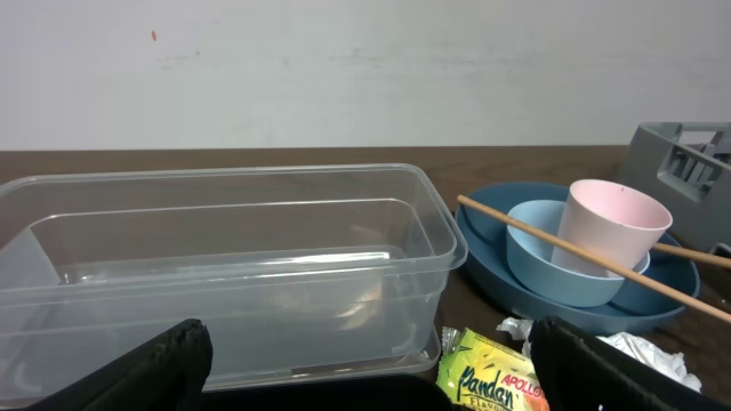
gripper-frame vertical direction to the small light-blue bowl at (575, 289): Down.
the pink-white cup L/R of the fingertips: Right.
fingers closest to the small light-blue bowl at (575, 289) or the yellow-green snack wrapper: The yellow-green snack wrapper.
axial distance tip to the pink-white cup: 18 cm.
